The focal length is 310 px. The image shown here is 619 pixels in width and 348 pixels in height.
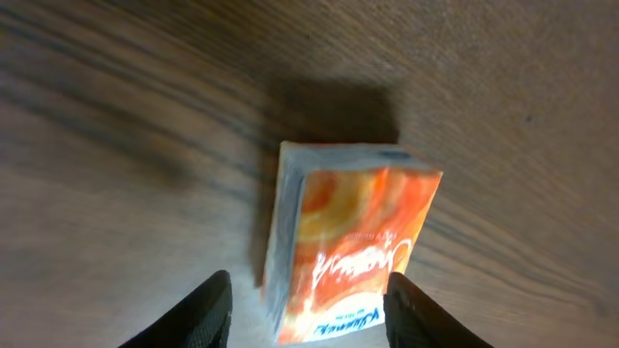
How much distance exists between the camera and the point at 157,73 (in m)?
0.09

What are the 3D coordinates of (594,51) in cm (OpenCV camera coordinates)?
(12.8, -5.4, 13.9)

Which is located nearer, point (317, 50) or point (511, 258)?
point (317, 50)

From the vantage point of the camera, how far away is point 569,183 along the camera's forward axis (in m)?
0.17

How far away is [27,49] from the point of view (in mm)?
79

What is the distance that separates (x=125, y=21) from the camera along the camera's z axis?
83mm

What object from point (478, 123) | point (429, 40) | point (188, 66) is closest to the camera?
point (188, 66)

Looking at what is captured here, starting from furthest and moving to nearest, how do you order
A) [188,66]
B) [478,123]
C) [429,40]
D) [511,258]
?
[511,258] > [478,123] > [429,40] > [188,66]

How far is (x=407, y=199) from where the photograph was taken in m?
0.10

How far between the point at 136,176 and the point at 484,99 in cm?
13.7

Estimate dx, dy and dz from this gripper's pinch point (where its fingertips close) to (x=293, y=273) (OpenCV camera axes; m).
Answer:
(-0.004, -0.004, 0.001)

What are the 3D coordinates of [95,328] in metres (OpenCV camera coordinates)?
(-0.082, 0.060, 0.120)

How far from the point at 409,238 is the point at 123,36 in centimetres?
10.5

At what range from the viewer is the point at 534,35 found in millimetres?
125

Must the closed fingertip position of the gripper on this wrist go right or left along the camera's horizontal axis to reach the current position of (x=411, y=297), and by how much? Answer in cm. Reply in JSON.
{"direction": "right", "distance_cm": 2.5}

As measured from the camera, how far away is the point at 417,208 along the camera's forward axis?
10.2 centimetres

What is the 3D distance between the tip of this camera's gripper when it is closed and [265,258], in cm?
4.0

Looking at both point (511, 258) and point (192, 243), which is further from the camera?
point (511, 258)

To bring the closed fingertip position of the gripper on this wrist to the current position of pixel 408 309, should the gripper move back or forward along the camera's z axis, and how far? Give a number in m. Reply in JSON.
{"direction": "back", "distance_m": 0.022}

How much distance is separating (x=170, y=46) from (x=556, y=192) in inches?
8.08

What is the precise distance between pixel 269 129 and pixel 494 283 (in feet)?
0.59

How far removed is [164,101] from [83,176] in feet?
0.11

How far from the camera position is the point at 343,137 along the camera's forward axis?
0.387 ft

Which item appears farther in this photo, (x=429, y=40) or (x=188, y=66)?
(x=429, y=40)

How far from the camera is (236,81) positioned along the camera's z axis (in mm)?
98

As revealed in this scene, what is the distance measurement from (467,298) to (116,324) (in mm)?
190

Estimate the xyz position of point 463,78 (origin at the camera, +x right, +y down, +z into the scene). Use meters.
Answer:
(0.062, -0.037, 0.123)
